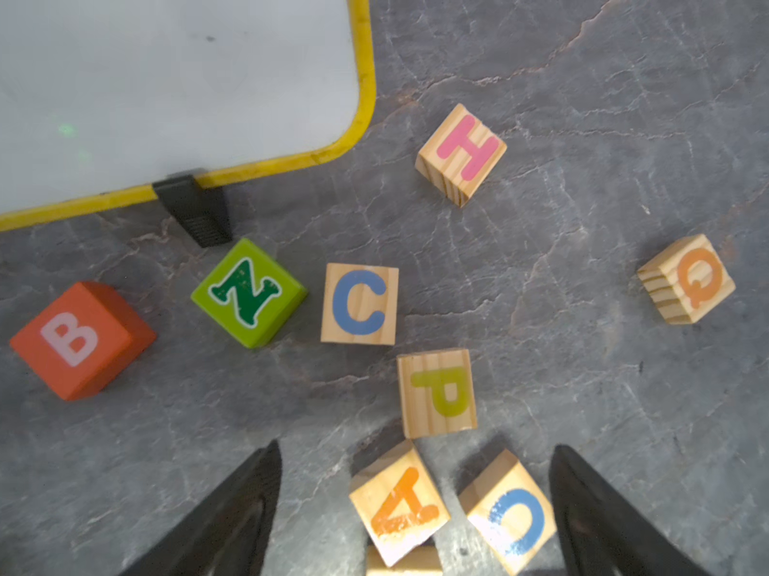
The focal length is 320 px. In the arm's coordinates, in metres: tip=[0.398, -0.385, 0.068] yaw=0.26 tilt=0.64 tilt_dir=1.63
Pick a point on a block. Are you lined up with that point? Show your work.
Block: pixel (402, 503)
Where the gripper would land, going straight down: (388, 425)
Gap right in the image: about 0.005 m
Gap up in the image: about -0.024 m
Image right, in the arm's axes = (cos(yaw), sin(yaw)) = (cos(0.26), sin(0.26)) = (0.966, 0.257)
Image up, in the arm's axes = (-sin(yaw), cos(yaw)) = (-0.257, 0.966)
Move = gap right * image right + gap up * image up = 0.005 * (0.966, 0.257) + (-0.024) * (-0.257, 0.966) = (0.011, -0.022) m
New position = tip + move = (0.398, -0.385) + (0.011, -0.022) = (0.409, -0.407) m
Distance to move = sqrt(0.011^2 + (-0.022)^2) = 0.025 m
Lined up (within 0.02 m)? 0.025 >= 0.02, so no
